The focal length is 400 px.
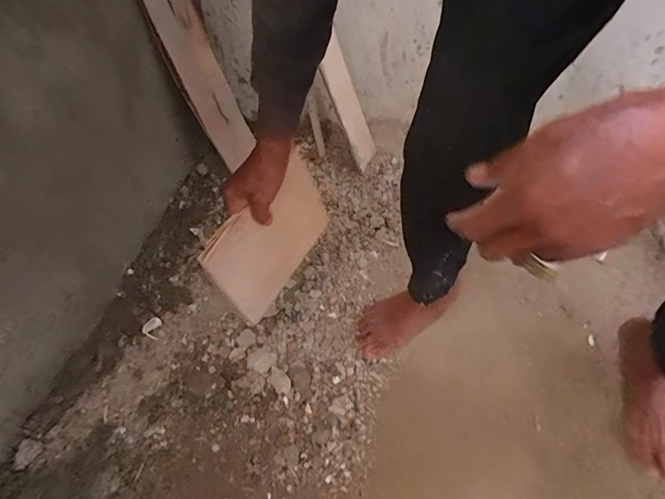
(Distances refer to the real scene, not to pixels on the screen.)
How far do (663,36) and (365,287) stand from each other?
763 mm

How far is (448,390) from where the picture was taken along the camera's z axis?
72.1 cm

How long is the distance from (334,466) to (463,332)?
35.0cm

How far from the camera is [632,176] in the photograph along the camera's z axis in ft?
0.679

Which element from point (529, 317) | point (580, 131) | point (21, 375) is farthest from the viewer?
point (529, 317)

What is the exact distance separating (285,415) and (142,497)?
0.754 feet

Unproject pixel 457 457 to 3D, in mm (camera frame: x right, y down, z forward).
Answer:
(201, 336, 647)

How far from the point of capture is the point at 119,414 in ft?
2.055

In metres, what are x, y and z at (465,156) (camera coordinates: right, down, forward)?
(0.146, -0.102, 0.441)

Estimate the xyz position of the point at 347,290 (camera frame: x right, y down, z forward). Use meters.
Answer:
(0.029, 0.083, 0.802)

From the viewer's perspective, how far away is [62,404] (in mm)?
624

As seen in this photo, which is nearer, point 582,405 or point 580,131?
point 580,131

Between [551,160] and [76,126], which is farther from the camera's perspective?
[76,126]

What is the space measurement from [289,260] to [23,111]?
1.465ft

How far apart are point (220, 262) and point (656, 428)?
69.8 centimetres

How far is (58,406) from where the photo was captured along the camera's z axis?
0.621 m

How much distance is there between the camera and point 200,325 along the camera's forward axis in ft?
2.432

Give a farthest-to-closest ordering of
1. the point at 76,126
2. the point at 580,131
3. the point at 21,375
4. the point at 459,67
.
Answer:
the point at 76,126
the point at 21,375
the point at 459,67
the point at 580,131

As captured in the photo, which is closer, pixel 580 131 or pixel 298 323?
pixel 580 131

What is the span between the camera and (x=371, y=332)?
28.52 inches

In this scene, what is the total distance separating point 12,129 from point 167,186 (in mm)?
402

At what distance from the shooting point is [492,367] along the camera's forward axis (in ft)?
2.409

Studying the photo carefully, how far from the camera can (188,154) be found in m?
0.990
